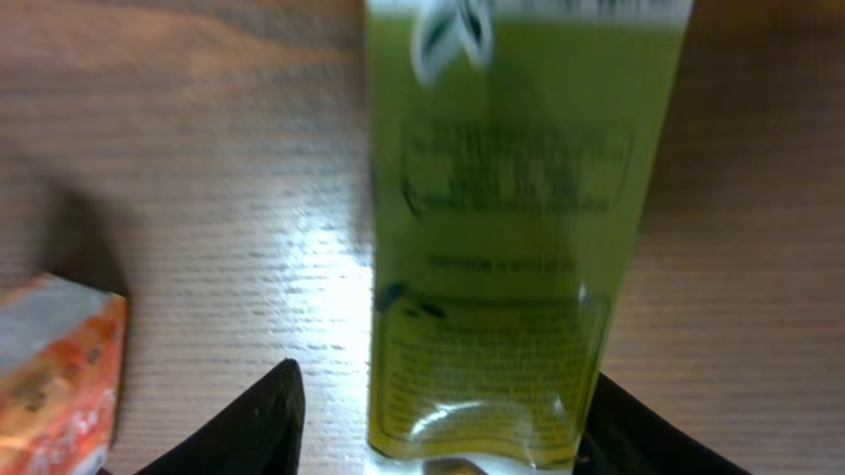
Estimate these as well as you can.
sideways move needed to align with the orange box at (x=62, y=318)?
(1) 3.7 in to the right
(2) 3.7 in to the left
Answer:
(2) 3.7 in to the left
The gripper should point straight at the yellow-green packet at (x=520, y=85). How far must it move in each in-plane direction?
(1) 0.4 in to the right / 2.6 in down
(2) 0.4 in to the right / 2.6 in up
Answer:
(2) 0.4 in to the right / 2.6 in up
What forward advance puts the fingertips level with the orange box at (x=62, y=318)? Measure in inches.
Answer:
0.8 in
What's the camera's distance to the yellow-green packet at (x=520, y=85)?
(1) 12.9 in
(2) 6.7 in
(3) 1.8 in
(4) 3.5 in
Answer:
(3) 1.8 in
